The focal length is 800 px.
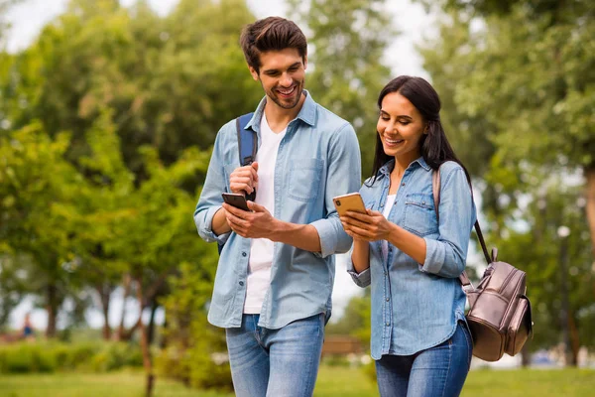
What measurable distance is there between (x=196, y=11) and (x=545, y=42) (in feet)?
52.3

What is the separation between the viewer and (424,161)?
3.25 m

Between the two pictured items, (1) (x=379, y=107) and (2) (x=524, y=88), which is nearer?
(1) (x=379, y=107)

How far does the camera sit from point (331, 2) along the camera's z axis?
25109 mm

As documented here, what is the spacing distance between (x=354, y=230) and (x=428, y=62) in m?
27.4

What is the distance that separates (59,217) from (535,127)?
1228cm

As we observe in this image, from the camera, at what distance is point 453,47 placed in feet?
93.7

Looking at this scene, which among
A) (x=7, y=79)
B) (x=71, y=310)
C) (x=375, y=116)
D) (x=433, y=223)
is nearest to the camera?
(x=433, y=223)

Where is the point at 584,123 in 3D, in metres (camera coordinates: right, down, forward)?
(5.76, -1.50, 16.12)

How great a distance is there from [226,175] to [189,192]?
77.8ft

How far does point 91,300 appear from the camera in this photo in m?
44.7

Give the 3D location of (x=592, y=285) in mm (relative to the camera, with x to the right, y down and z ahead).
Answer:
(13281, 3906, 36188)

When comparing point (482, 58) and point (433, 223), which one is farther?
point (482, 58)

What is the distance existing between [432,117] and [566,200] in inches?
1405

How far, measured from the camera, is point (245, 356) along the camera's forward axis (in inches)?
126

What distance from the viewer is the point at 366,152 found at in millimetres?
20156

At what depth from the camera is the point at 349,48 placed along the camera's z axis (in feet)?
84.7

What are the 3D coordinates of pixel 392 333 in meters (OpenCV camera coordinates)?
(0.37, 0.52, 3.11)

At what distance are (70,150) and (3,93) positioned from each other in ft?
31.8

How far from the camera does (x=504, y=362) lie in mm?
51812

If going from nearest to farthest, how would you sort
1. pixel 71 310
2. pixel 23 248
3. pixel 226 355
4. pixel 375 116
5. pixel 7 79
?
pixel 23 248 → pixel 226 355 → pixel 7 79 → pixel 375 116 → pixel 71 310

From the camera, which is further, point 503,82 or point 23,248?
point 503,82

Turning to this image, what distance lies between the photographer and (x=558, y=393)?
13766 mm
